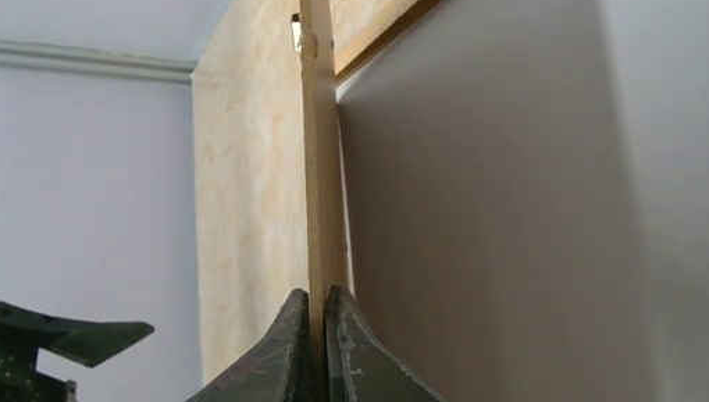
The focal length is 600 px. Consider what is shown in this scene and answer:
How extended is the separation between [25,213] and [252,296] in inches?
16.94

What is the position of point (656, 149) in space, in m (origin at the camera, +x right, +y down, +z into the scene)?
(0.111, -0.019, 0.222)

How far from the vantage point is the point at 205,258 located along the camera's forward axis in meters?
0.861

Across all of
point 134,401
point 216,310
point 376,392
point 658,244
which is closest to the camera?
point 376,392

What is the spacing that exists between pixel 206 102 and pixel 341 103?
1.507 ft

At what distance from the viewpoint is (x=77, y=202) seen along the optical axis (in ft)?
2.925

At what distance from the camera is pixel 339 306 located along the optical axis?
127 millimetres

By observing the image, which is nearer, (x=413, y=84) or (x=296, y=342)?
(x=296, y=342)

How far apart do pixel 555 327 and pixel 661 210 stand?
0.071 meters

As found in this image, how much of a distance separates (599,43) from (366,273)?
0.742 ft

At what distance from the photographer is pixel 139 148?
0.950 m

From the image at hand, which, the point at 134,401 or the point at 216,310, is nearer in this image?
the point at 216,310

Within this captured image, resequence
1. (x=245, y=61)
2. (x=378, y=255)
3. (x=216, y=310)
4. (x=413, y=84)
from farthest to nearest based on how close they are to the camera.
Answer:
(x=216, y=310) > (x=245, y=61) > (x=378, y=255) > (x=413, y=84)

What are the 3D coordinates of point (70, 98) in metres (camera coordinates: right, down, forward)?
(-0.441, -0.159, 0.920)

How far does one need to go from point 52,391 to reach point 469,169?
39.3 cm

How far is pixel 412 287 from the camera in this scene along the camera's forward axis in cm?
36.8

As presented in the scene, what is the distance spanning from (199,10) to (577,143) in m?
0.699

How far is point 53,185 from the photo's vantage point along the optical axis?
0.882 m

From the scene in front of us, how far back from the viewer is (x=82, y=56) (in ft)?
3.014

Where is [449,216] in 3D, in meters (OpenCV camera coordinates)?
(0.052, 0.009, 0.335)

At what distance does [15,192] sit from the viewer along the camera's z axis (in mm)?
858

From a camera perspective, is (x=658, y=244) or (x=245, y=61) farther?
(x=245, y=61)

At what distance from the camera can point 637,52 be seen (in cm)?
23.1
